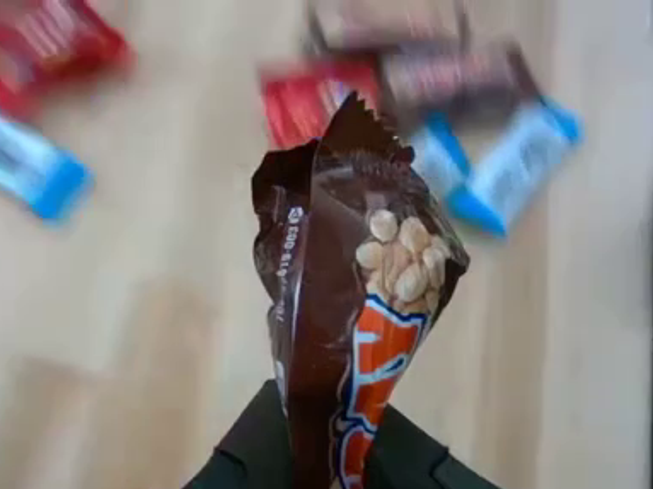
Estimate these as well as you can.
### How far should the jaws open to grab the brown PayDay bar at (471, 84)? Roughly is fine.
Something like 4 cm.

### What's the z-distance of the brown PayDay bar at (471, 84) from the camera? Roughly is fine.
I'd say 30 cm.

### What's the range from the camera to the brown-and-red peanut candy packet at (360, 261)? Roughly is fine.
The depth is 8 cm.

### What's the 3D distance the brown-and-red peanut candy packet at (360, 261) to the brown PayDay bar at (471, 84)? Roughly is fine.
It's about 27 cm.

